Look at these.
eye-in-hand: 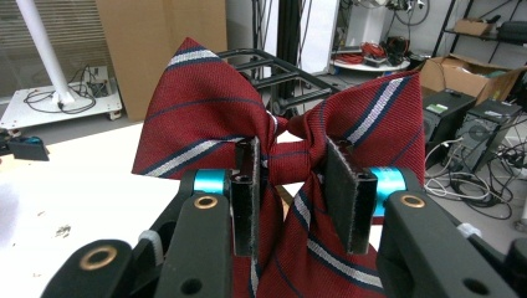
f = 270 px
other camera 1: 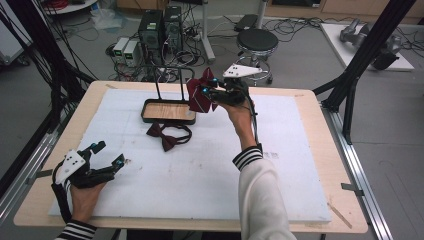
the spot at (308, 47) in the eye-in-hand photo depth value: 2.26 m
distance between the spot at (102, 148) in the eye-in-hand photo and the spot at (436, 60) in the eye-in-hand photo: 2.59 m
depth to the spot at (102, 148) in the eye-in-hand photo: 0.47 m
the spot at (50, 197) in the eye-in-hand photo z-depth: 0.37 m
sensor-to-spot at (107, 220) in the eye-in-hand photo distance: 0.34 m
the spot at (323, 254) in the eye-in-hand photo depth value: 0.10 m
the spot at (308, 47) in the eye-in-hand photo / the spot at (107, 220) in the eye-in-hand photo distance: 2.21 m
